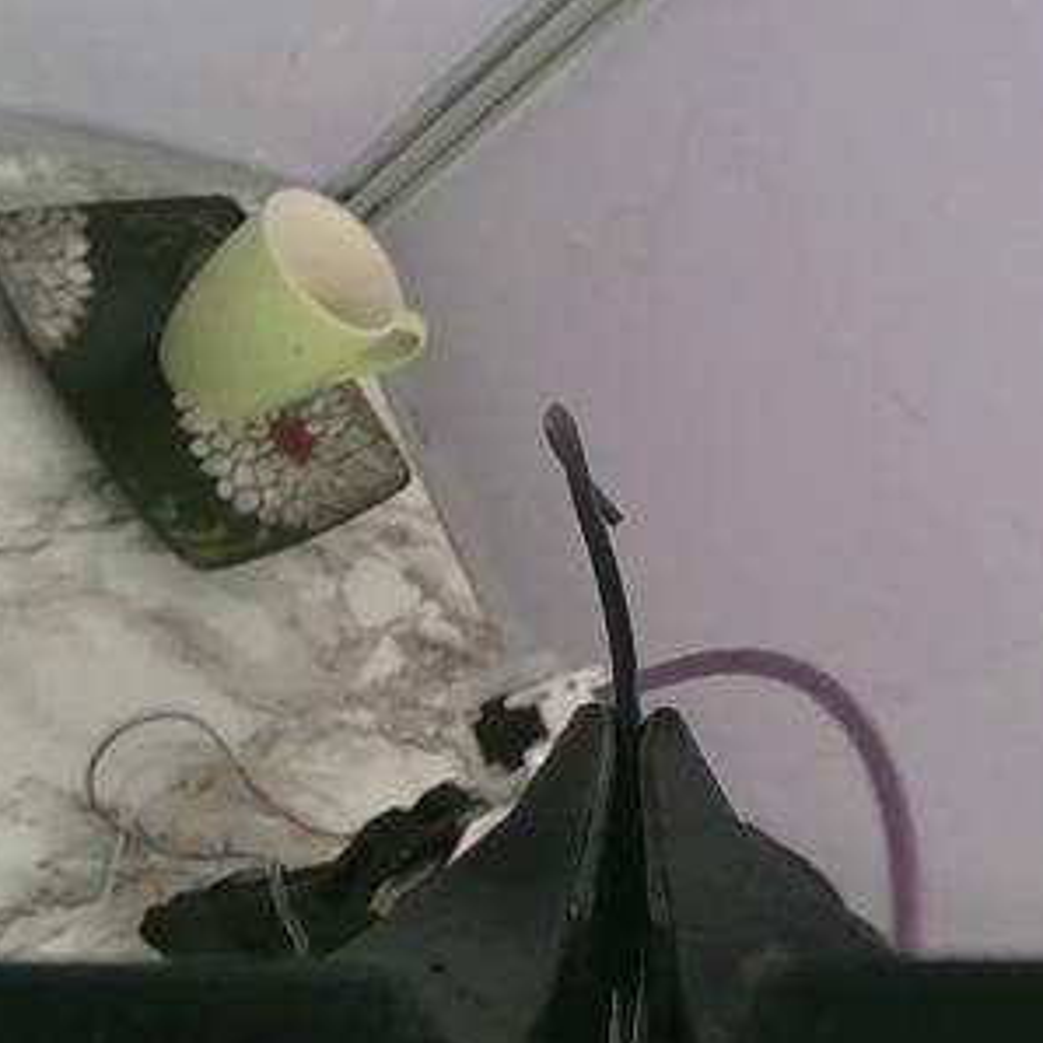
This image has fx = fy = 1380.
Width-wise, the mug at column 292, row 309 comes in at 3.2 in.
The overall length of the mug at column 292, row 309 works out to 4.8 in.
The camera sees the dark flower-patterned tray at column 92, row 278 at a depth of 26.2 in.
